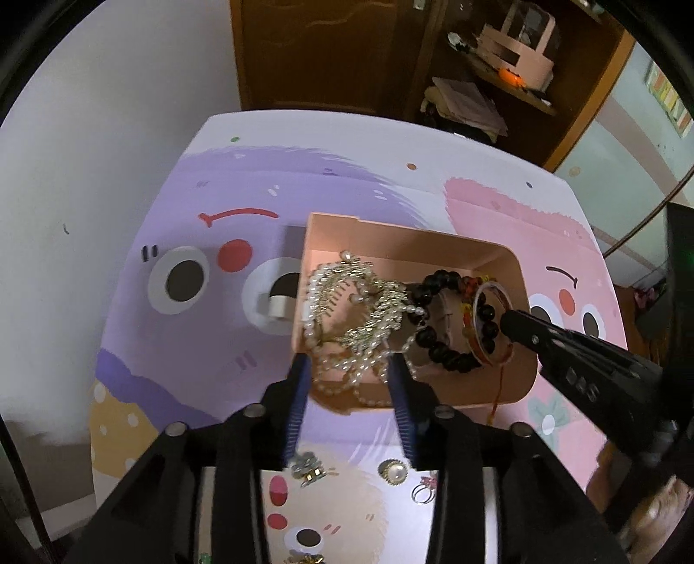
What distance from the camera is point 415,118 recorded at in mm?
1131

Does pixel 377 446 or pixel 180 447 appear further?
pixel 377 446

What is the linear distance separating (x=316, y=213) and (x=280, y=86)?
132.9 centimetres

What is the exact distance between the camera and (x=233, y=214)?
23.8 cm

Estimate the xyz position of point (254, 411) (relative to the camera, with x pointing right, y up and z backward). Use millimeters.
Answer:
(-29, -38, -77)

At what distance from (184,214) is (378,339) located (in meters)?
0.229

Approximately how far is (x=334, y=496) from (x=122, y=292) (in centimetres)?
25.8

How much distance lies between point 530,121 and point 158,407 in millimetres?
1171

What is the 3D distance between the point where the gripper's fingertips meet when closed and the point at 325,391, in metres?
0.061

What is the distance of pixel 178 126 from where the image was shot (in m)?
0.679

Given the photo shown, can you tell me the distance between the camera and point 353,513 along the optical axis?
0.483 ft

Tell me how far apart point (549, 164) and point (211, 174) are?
92.5 cm

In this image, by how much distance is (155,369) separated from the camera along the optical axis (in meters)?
0.172

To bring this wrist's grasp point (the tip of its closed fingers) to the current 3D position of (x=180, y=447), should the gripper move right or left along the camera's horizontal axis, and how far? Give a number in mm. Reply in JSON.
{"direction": "left", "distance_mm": 47}

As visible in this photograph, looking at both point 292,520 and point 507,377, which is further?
point 507,377

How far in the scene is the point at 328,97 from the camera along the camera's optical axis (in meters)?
1.080

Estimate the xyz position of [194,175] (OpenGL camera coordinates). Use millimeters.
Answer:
(-179, 142, -258)

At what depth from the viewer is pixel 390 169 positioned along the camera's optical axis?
28.6 cm

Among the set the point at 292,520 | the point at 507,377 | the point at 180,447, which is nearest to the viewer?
the point at 180,447

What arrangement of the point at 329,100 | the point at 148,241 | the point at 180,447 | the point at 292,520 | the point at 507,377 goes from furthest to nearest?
1. the point at 329,100
2. the point at 148,241
3. the point at 507,377
4. the point at 292,520
5. the point at 180,447

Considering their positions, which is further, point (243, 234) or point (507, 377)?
point (243, 234)

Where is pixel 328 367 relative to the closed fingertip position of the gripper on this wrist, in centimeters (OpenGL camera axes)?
(-1.1, -1.6, -5.3)

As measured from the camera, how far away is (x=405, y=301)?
0.182m

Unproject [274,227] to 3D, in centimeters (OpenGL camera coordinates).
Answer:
(-6.5, 6.2, -23.6)

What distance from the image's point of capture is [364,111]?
1.146 m

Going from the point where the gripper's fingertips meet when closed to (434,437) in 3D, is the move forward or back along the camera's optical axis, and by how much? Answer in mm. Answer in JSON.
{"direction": "back", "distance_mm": 58}

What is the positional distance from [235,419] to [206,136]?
376 millimetres
